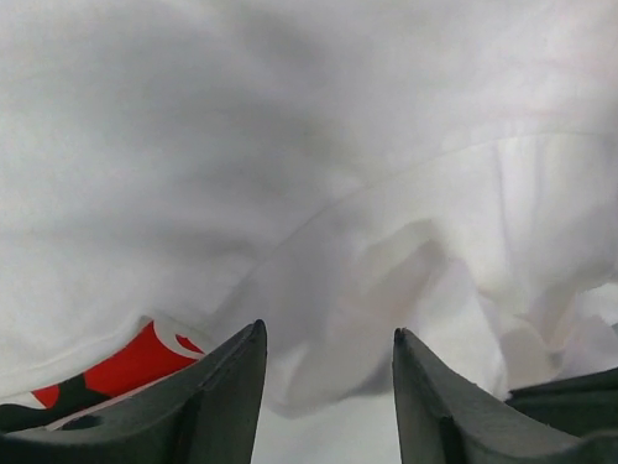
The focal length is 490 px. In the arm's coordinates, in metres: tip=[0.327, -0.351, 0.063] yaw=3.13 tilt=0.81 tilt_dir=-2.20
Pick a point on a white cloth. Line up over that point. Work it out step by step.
White cloth: pixel (342, 162)
Where the gripper would land: (273, 301)
Offset right in the picture: about 0.030 m
Offset up in the picture: about 0.051 m
Picture right, in the arm's axes = (cos(yaw), sin(yaw)) = (cos(3.13), sin(3.13)) = (-1.000, 0.012)
Picture up, in the arm's axes = (-sin(yaw), cos(yaw)) = (-0.012, -1.000)
Move = offset right * picture right + offset up * picture up = 0.030 * (-1.000, 0.012) + 0.051 * (-0.012, -1.000) = (-0.031, -0.051) m
Target = tip + move = (0.327, -0.351) + (-0.031, -0.051) = (0.296, -0.402) m
Length of the move = sqrt((-0.031)^2 + (-0.051)^2) = 0.060 m
Lined up before moving (within 0.02 m)? 0.060 >= 0.02, so no
